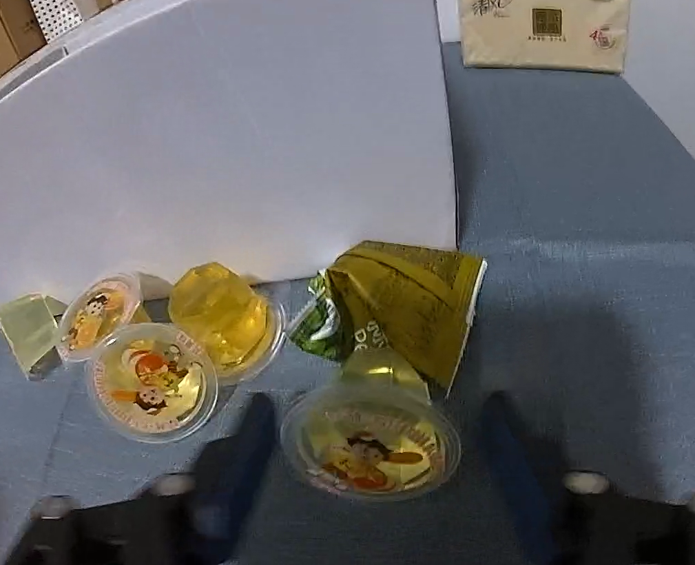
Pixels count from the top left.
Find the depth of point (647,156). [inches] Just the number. 7
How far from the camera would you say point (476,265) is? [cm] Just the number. 16
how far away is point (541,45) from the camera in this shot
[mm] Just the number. 261
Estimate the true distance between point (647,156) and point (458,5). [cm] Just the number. 17
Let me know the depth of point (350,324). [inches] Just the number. 5
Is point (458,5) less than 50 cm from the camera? yes
